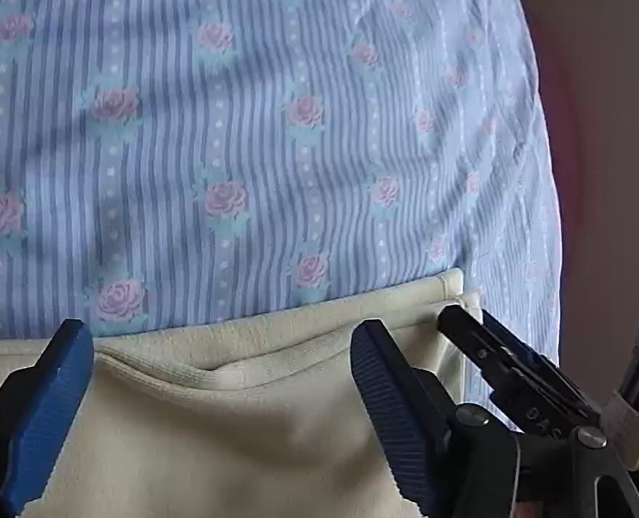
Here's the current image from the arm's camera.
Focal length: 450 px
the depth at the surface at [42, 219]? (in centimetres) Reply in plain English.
Approximately 15.8 cm.
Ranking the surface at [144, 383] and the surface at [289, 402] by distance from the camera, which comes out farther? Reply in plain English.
The surface at [289, 402], I'd say.
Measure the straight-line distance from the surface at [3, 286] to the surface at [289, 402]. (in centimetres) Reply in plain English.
Somewhere around 15.1 cm.
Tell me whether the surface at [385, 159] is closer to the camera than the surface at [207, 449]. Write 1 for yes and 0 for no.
0
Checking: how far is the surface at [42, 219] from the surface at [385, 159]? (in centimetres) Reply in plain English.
Estimated: 20.0 cm.
